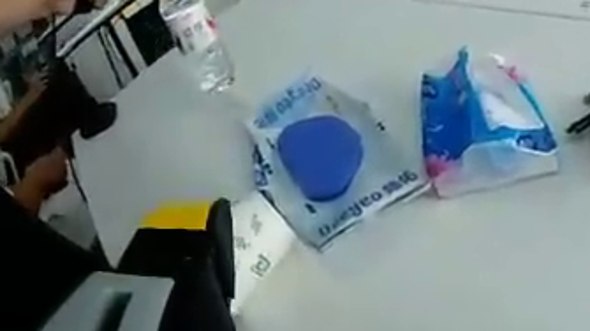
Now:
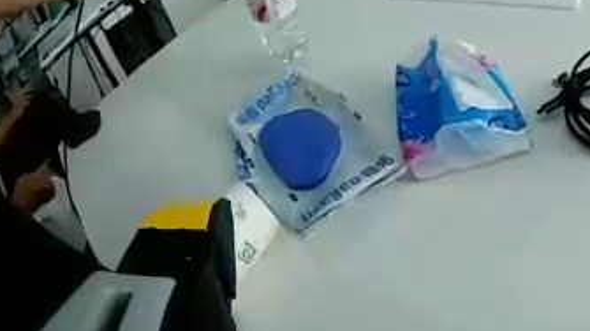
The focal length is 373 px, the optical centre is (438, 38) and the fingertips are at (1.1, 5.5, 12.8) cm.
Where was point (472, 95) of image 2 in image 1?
[502, 113]
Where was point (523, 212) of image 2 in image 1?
[548, 235]
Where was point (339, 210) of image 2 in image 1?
[358, 226]
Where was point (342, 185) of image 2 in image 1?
[363, 200]
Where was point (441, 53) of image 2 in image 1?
[471, 66]
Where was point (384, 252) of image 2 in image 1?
[404, 271]
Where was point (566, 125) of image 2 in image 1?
out of view
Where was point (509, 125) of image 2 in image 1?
[539, 146]
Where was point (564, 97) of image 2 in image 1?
out of view
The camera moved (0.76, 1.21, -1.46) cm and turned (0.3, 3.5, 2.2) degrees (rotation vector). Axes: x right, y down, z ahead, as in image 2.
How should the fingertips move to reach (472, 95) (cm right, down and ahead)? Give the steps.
Same point in image 1: (502, 113)
Lens distortion: too large to triangulate
Depth by eye ≈ 30.3 cm
Right of the camera = (x - centre x) · depth / focal length = (472 - 438) · 30.3 / 373 = 2.8 cm
Down from the camera = (y - centre y) · depth / focal length = (95 - 38) · 30.3 / 373 = 4.6 cm
From the fingertips = (right, down, depth) - fingertips = (2.8, 4.6, 30.3) - (1.1, 5.5, 12.8) = (1.7, -0.9, 17.5) cm
Between the fingers? no
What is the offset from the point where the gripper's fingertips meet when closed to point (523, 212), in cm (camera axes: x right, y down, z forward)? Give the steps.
Same point in image 1: (548, 235)
Lens distortion: too large to triangulate
Depth by eye ≈ 25.5 cm
Right of the camera ≈ 6.4 cm
Down from the camera ≈ 13.2 cm
From the fingertips = (right, down, depth) - fingertips = (6.4, 13.2, 25.5) - (1.1, 5.5, 12.8) = (5.3, 7.7, 12.7) cm
Between the fingers? no
